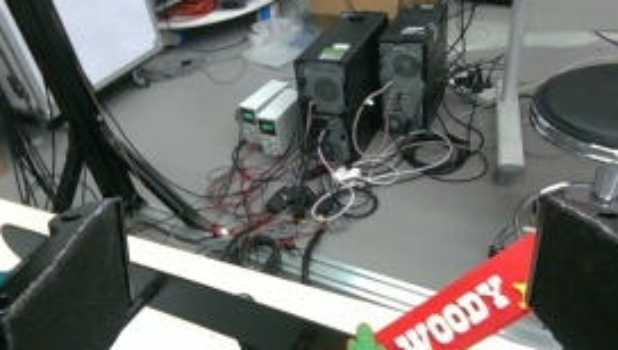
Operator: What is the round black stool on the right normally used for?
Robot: Sitting on.
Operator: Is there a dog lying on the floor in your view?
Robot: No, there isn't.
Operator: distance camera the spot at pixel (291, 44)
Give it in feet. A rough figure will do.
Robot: Somewhere near 8ft.
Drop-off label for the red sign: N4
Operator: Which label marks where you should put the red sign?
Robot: The red sign should go to N4.
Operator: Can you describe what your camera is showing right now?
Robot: Past my two dark gripper fingers and a red sign reading WOODY, I see a grey floor with two black computer towers, two small pale boxes with green displays, a tangle of cables and a black stool.
